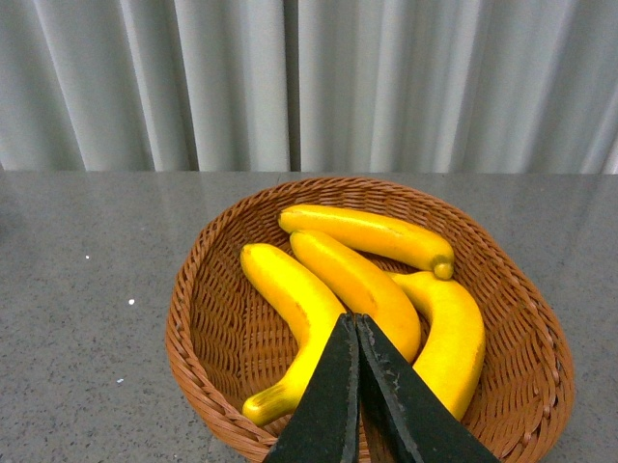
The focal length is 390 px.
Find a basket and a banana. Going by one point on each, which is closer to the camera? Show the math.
Basket: at (230, 346), depth: about 28.6 cm
Banana: at (400, 240), depth: about 36.3 cm
Depths: 28.6 < 36.3
Closer to the camera: basket
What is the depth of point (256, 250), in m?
0.340
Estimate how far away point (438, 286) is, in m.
0.307
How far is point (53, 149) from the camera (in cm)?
65.6
